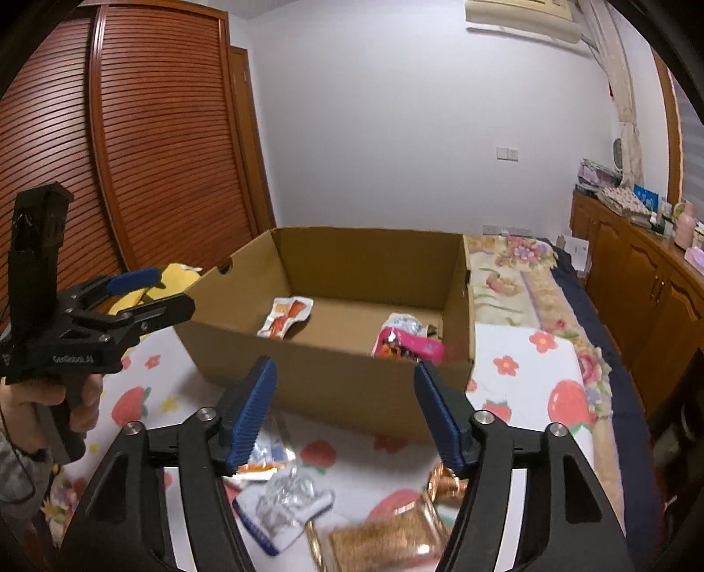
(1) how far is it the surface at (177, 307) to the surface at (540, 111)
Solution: 223.5 centimeters
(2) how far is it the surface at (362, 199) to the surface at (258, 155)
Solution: 96.7 centimeters
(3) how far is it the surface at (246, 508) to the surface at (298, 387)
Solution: 12.8 centimeters
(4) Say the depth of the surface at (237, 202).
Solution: 117.5 centimeters
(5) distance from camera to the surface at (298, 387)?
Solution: 22.4 centimeters
